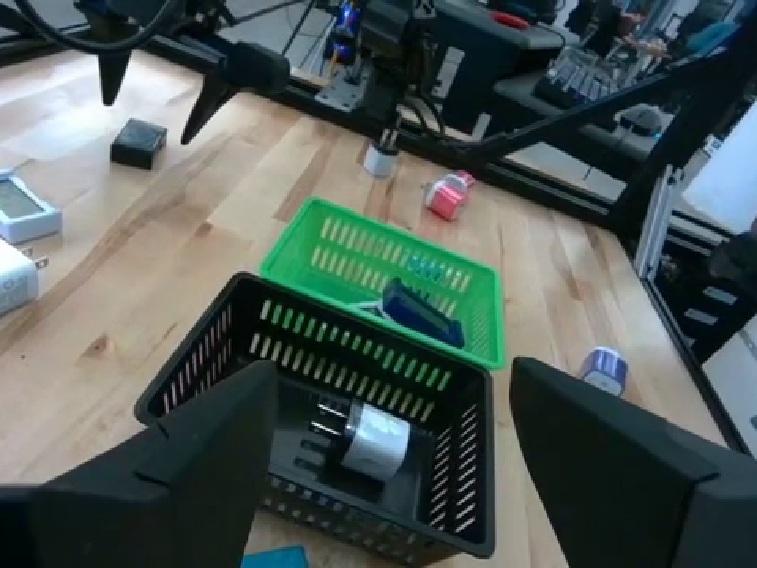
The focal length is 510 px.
- If this photo were rotated a quarter turn clockwise, which part would the black block at 141,141 end up in, bottom or top?
a: top
b: bottom
- a
- A gripper heading camera-right to come level with the black block at 141,141 halts here. Which error is this, overshot or stopped short?
a: overshot
b: stopped short
- a
